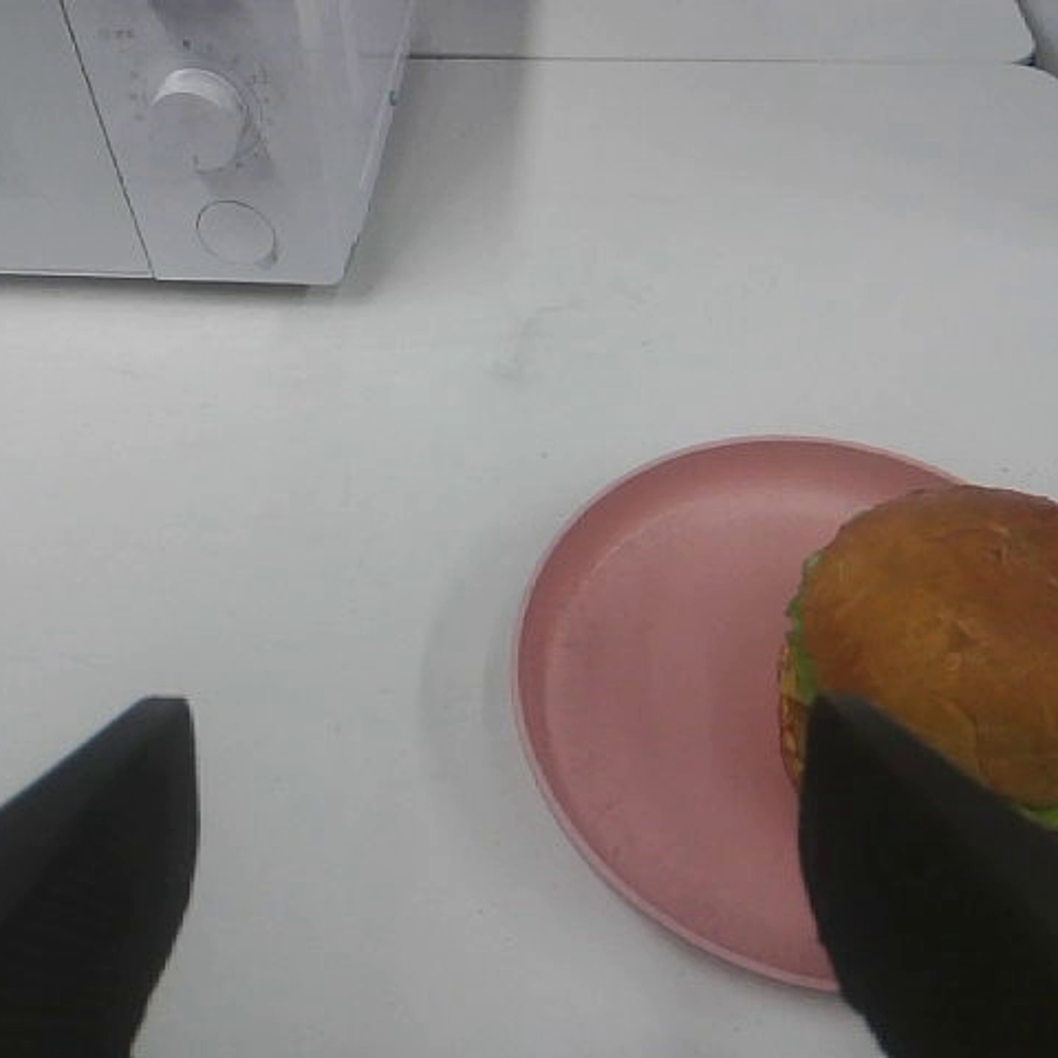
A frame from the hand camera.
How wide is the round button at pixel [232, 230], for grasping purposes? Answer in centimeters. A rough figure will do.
4
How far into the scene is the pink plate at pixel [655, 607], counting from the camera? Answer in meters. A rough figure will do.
0.41
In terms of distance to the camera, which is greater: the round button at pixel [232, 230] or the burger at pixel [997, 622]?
round button
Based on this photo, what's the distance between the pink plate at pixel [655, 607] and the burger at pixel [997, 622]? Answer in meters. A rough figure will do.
0.14
